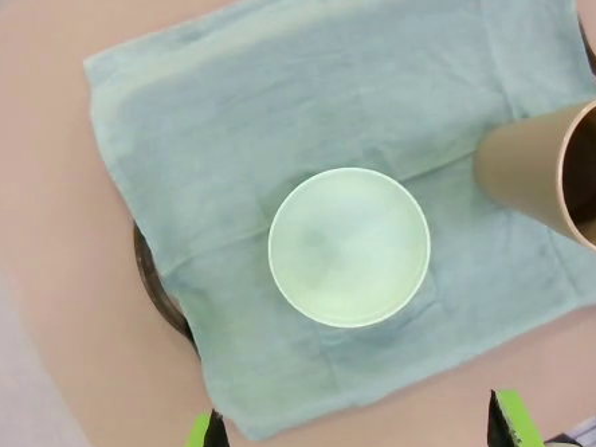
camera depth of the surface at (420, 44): 356 millimeters
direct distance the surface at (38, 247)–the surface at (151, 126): 145 millimeters
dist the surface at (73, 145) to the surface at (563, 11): 419 millimeters
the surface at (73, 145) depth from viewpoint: 362 millimeters
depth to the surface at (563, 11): 341 millimeters
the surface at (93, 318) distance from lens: 389 millimeters
